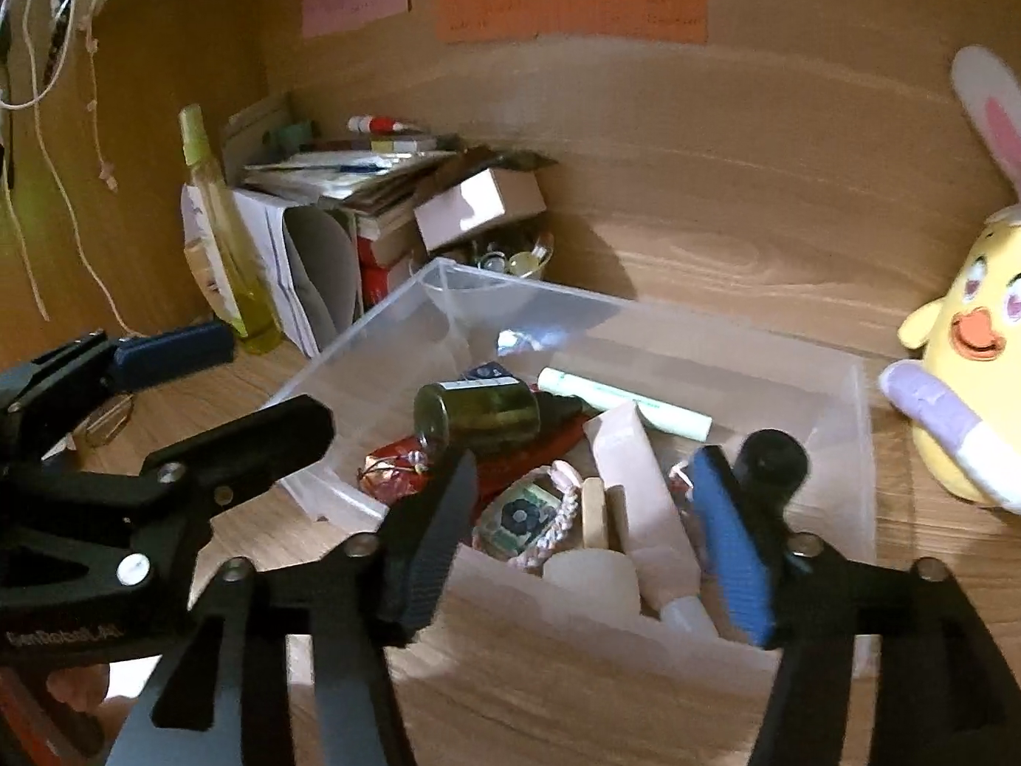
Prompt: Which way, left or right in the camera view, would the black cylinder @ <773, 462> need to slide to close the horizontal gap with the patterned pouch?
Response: Left.

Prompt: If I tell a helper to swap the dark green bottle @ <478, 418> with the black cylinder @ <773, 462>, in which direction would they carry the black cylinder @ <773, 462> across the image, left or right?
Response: Left.

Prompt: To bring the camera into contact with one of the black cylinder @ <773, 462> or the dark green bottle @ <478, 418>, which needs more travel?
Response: The dark green bottle.

